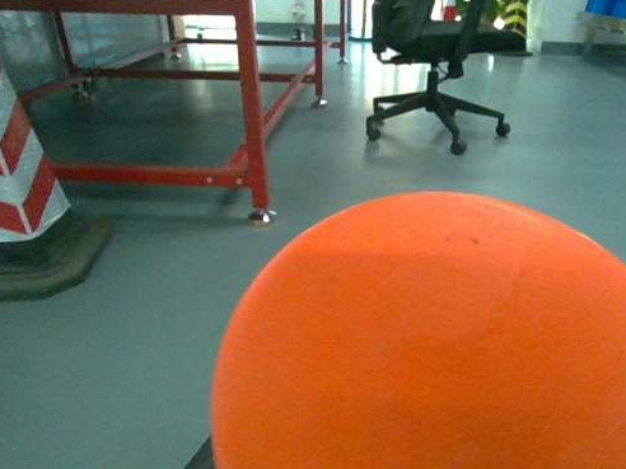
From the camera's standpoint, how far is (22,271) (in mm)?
1219

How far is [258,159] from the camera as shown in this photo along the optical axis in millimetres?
1401

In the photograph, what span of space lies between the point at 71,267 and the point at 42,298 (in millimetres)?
95

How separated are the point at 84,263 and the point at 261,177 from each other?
487 mm

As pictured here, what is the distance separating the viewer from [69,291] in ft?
3.93

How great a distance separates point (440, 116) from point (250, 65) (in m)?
1.07

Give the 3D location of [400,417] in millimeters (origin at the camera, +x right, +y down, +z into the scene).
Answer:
(11, 23, 63)

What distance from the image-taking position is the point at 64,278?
1.21 m

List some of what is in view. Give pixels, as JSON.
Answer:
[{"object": "orange disc", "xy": [471, 385]}]

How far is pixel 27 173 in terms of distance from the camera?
47.83 inches

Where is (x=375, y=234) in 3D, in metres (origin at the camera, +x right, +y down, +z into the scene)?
(0.010, 0.000, 0.078)

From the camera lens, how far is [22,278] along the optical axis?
3.925 feet

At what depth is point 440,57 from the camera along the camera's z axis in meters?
2.02

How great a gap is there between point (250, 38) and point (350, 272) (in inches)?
50.13

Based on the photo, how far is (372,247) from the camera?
77 mm
